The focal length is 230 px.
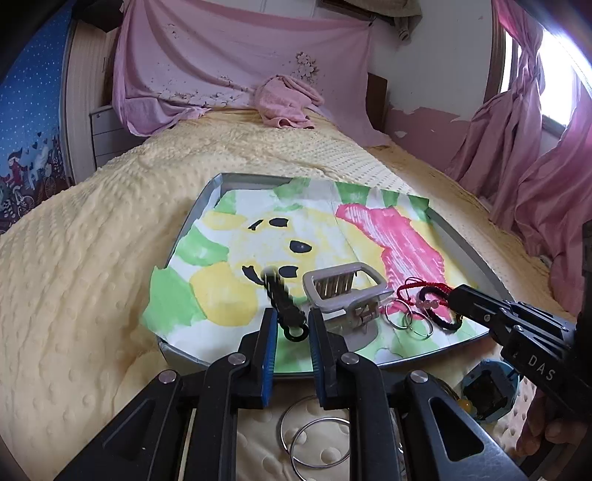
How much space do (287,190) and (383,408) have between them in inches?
11.04

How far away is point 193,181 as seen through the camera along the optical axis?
0.978ft

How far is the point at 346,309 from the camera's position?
0.136 m

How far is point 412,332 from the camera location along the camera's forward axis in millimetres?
166

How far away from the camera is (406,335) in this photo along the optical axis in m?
0.162

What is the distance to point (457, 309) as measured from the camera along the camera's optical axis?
0.134 metres

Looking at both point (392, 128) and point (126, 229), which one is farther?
point (392, 128)

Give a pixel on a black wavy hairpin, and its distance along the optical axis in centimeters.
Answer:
(283, 300), 12.6 centimeters

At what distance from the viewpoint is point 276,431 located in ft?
0.308

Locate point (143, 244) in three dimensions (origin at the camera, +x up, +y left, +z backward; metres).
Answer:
(0.013, 0.145, -0.187)

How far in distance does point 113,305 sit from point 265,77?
1421 millimetres

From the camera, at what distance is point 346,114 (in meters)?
1.259

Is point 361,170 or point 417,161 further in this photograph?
point 417,161

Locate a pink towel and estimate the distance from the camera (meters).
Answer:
(285,100), 0.874 meters

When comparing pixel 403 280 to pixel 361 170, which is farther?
pixel 361 170

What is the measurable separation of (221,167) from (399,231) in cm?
30.6

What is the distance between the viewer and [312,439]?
0.092m

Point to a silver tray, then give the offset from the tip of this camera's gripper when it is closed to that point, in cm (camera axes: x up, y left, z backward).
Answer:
(202,207), offset (8.7, 9.2, -8.8)

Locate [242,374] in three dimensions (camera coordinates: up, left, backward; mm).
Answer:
(-42, 18, -73)

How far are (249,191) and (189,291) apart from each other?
0.181 meters

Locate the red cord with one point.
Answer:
(407, 291)
